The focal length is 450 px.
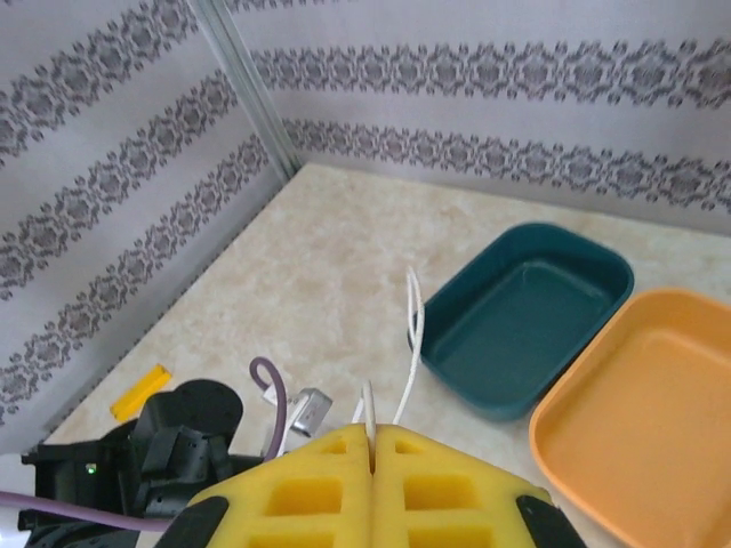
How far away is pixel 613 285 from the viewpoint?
1.696 ft

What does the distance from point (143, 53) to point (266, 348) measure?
482 mm

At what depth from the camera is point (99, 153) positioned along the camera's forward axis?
662 millimetres

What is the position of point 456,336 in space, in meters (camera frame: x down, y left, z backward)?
(0.072, -0.114, -0.567)

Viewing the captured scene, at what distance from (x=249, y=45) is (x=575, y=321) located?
67.6 centimetres

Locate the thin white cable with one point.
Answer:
(414,331)

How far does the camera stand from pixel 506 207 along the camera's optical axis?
690 millimetres

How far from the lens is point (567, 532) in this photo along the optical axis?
56 millimetres

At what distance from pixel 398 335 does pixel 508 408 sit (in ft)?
0.659

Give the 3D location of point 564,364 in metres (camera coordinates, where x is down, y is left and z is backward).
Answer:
(0.084, -0.194, -0.437)

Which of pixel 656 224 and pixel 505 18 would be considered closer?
pixel 505 18

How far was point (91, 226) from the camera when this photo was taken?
681 millimetres

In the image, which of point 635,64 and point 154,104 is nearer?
point 635,64

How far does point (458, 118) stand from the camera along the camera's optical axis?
25.39 inches

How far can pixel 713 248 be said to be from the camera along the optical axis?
0.544m

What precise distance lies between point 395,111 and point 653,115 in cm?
35.1

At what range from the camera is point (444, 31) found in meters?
0.558

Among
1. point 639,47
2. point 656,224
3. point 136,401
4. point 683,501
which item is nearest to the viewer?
point 683,501
